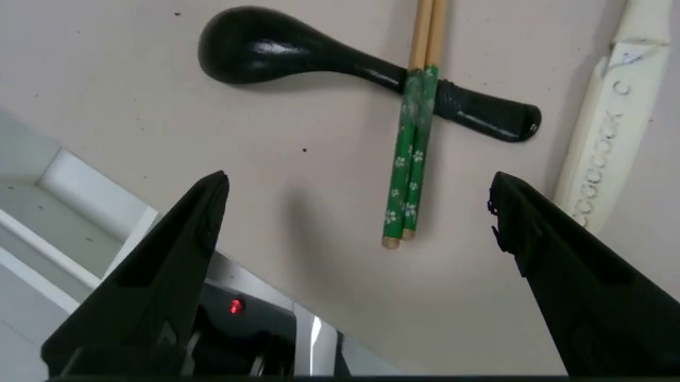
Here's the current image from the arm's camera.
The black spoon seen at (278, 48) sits 154 mm from the camera.
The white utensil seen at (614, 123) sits 154 mm from the camera.
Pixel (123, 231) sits 616 mm from the camera.
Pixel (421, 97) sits 145 mm from the camera.
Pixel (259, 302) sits 728 mm from the camera.
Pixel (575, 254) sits 84 mm from the camera.
